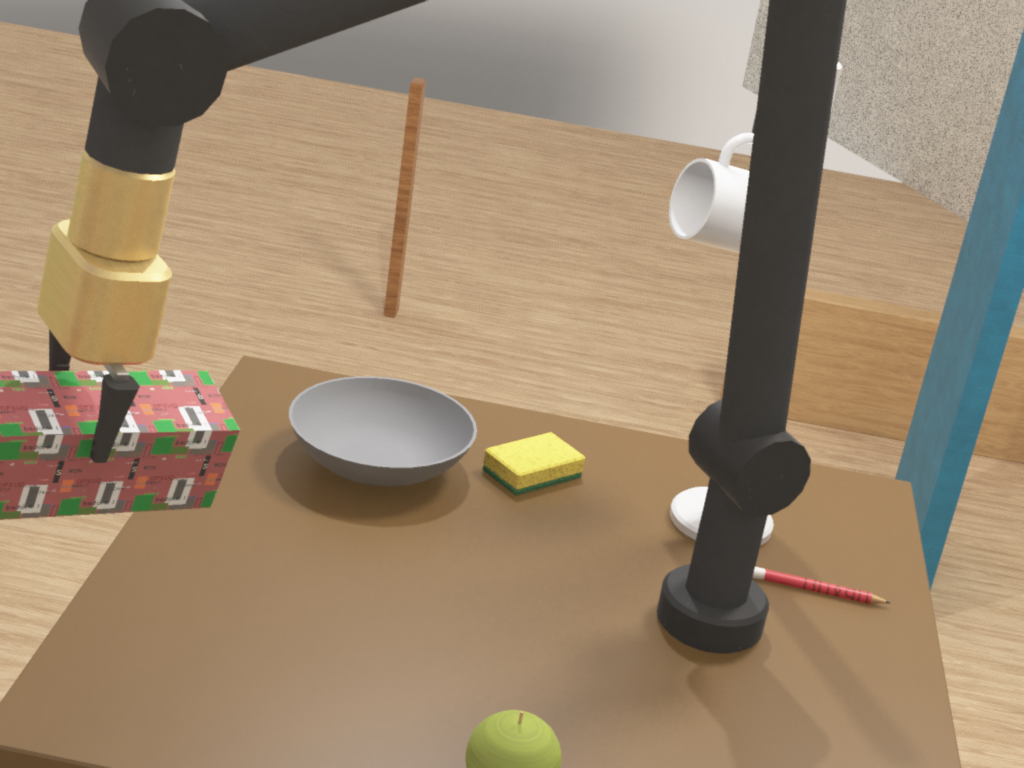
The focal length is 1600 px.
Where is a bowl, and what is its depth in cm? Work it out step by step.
Location: (382, 429)
Edges: (294, 431), (476, 431)
Span in the image = 476 − 294 = 182 px
True span ≈ 17.7 cm
Depth = focal length × true span ÷ span in the image = 1600 × 17.7 ÷ 182 = 155.6 cm
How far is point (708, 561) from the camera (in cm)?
135.2
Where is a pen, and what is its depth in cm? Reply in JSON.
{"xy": [817, 586], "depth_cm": 147.1}
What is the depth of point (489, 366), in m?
3.96
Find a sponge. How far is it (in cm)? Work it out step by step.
Location: (533, 463)
Edges: (490, 474), (578, 452)
Span in the image = √((578 − 490)² + (474 − 452)²) = 91 px
True span ≈ 9.1 cm
Depth = focal length × true span ÷ span in the image = 1600 × 9.1 ÷ 91 = 160.0 cm
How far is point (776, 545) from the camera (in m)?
1.54
